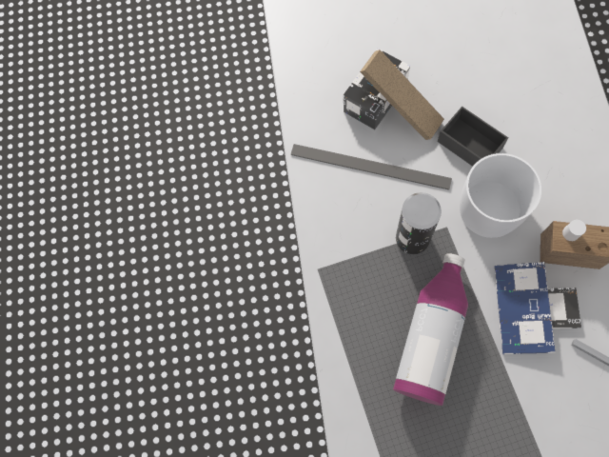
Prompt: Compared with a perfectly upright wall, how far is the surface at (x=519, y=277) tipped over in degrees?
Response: 78

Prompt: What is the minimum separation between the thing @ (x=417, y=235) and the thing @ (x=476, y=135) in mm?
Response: 129

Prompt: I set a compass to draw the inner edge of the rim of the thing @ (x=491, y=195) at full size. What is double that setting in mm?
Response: 99

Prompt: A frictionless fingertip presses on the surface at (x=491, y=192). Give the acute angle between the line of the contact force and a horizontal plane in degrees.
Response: 90

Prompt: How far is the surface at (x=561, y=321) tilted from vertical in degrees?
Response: 90

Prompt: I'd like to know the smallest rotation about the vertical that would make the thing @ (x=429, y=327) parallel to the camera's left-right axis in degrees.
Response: 72

